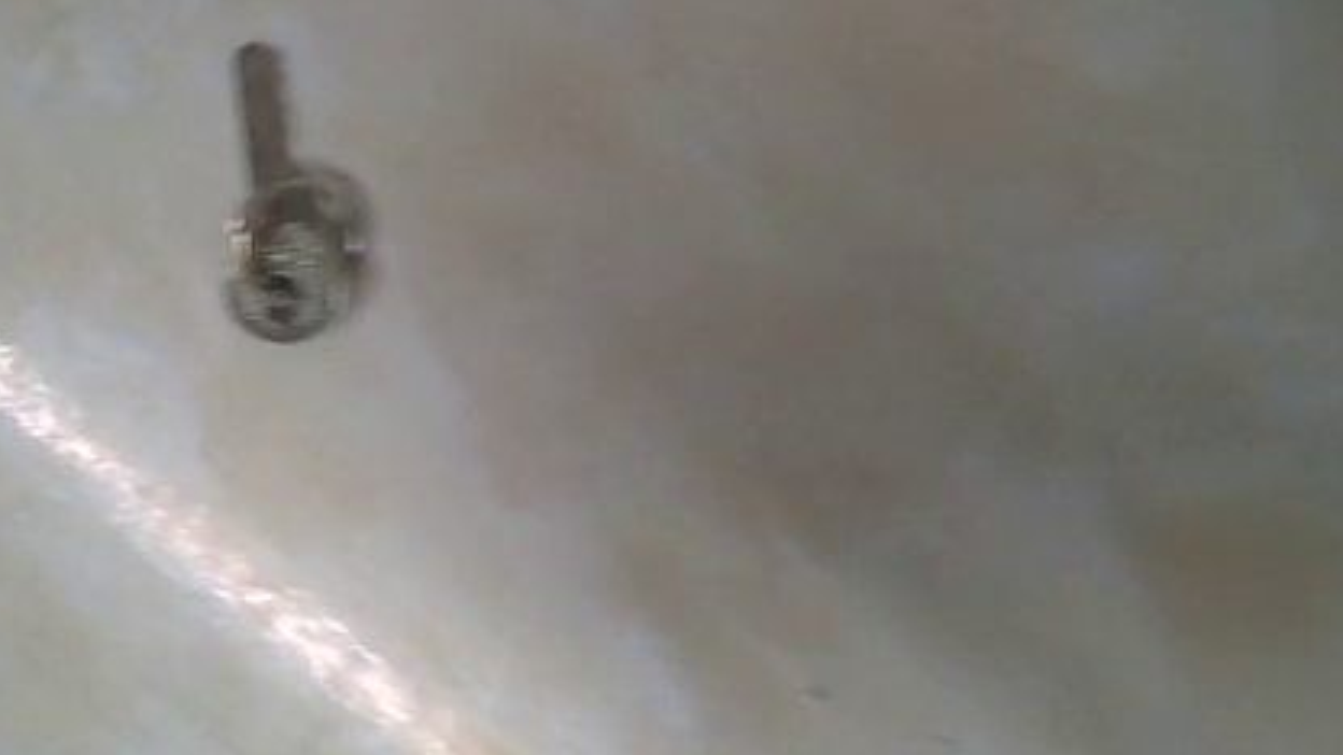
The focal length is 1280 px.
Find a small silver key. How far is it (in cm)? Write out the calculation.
Location: (305, 221)
Opposite edges: (251, 191), (363, 196)
Span in the image = sqrt((363 - 251)**2 + (196 - 191)**2) = 112 px
Physical span ~ 1.3 cm
Depth = focal length * physical span / span in the image = 1280 * 1.3 / 112 = 14.9 cm
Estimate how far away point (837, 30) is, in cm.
14.3
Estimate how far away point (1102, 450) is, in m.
0.147
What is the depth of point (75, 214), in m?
0.150
